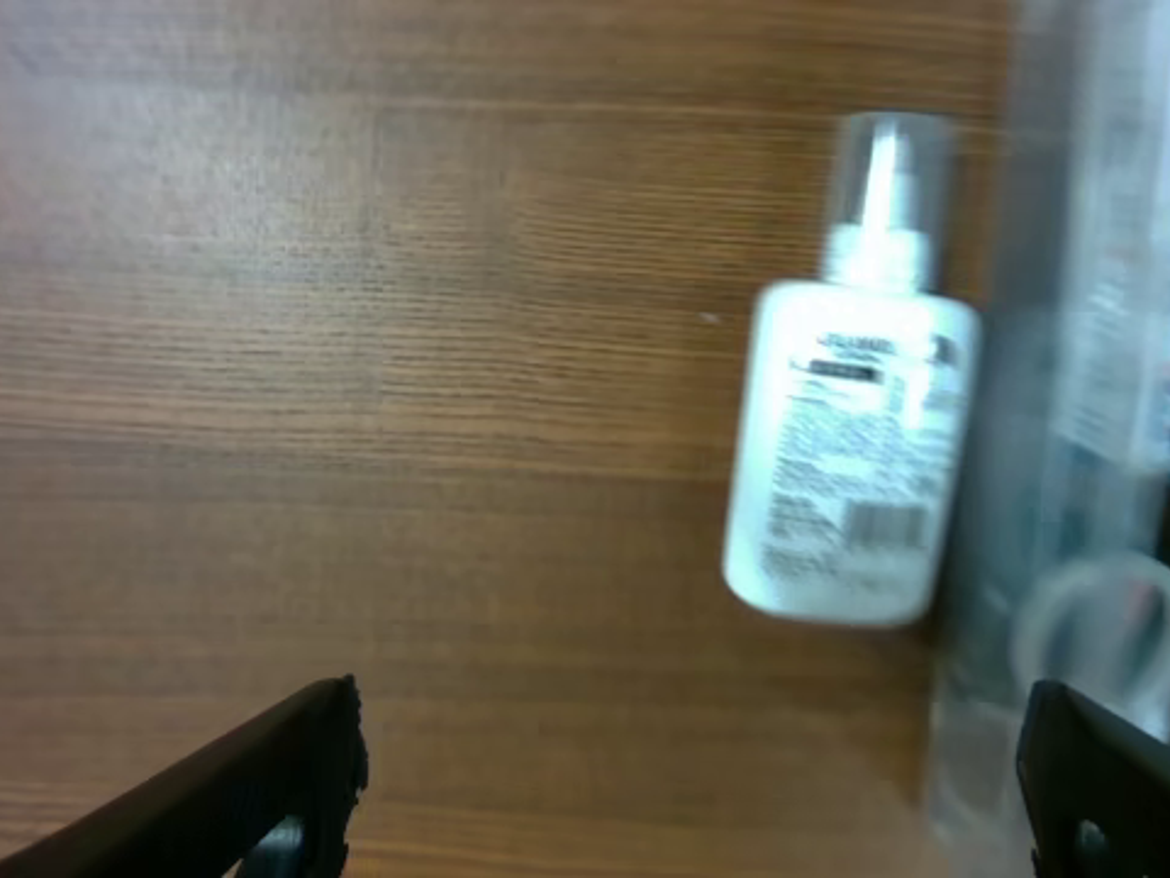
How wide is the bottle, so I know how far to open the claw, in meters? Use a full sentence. For the bottle, the width is 0.062 m.
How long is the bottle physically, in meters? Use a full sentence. The actual length of the bottle is close to 0.153 m.
